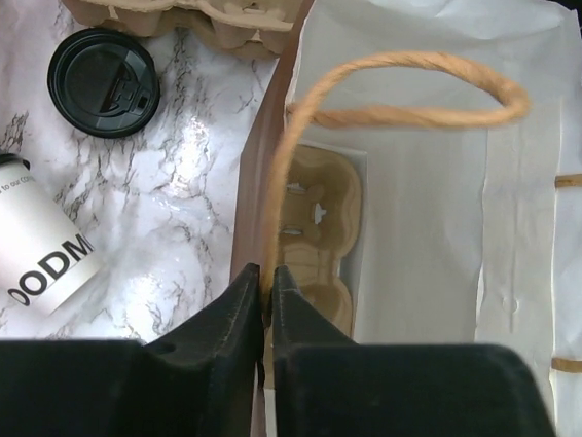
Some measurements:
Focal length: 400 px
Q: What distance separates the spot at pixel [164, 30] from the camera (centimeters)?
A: The range from the camera to the spot at pixel [164, 30] is 36.0 cm.
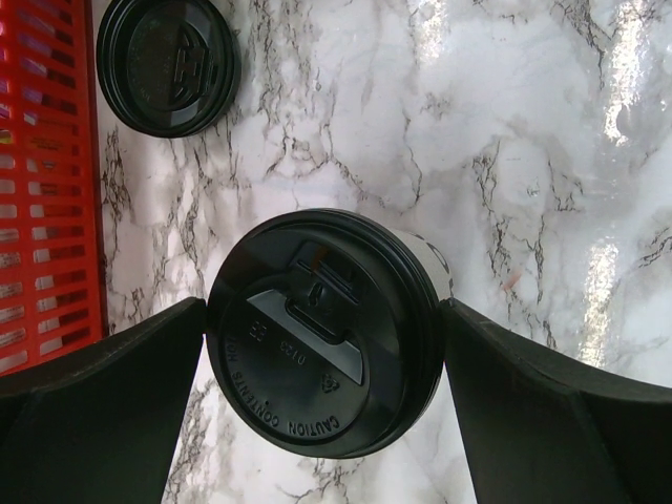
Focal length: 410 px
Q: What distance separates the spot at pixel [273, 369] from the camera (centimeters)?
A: The range from the camera to the spot at pixel [273, 369] is 14.2 cm.
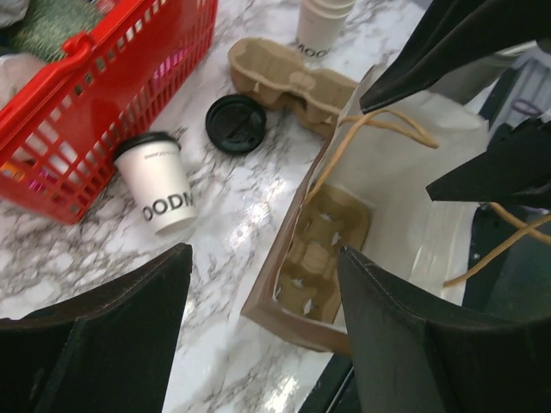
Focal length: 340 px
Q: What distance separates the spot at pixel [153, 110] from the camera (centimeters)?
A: The range from the camera to the spot at pixel [153, 110] is 49.2 cm.
